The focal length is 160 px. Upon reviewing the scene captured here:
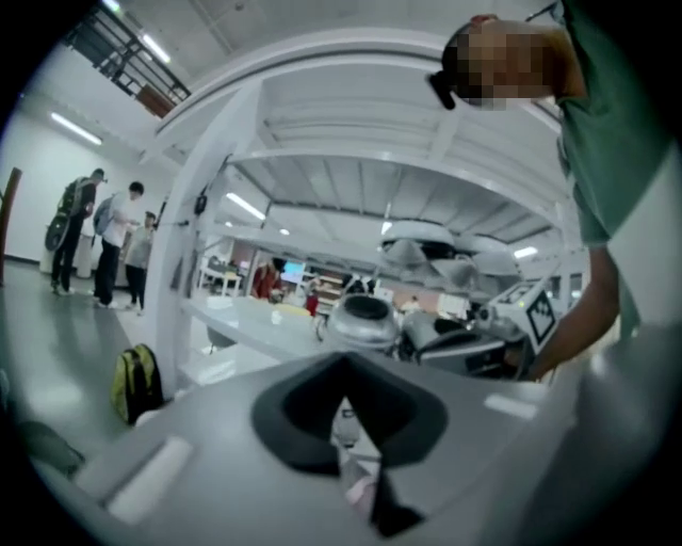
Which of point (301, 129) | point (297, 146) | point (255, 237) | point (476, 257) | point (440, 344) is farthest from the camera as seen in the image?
point (297, 146)

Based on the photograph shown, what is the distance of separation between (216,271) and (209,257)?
24.63 inches

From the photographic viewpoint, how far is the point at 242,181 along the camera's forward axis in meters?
2.71

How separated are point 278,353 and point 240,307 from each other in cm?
53.2

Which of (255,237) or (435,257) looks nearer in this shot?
(435,257)

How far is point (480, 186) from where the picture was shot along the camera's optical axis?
1.636 ft

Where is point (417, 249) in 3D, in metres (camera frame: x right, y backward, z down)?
(0.215, -0.441, -0.074)

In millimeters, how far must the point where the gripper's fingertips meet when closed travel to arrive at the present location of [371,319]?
479

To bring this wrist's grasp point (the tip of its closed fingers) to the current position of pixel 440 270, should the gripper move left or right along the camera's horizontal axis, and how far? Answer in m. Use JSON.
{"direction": "right", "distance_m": 0.280}

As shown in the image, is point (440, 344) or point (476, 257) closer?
point (440, 344)

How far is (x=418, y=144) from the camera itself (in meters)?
1.35

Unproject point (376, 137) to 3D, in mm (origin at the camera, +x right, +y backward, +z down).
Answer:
(357, -1400, -1478)

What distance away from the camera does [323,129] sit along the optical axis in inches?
55.65

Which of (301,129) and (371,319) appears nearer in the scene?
(371,319)

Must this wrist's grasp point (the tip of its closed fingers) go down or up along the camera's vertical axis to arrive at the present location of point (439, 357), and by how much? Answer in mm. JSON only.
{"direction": "down", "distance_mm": 44}

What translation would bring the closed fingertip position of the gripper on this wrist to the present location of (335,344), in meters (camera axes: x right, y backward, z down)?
(-0.037, -0.421, 0.192)

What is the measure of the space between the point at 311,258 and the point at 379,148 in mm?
1526

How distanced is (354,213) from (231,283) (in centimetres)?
543.7

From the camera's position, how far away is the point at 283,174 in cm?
82.2

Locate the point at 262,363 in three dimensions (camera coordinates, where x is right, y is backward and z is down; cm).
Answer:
(-58.3, -100.5, 64.2)

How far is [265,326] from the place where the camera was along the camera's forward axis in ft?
2.30

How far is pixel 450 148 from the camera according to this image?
124.7 centimetres

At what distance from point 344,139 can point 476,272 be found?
1.93m

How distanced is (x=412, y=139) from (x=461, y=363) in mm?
1989

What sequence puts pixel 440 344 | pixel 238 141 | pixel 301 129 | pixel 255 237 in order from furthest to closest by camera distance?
pixel 301 129 → pixel 238 141 → pixel 255 237 → pixel 440 344

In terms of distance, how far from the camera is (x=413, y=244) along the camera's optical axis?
43.7 centimetres

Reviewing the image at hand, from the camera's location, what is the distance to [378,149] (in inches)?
61.71
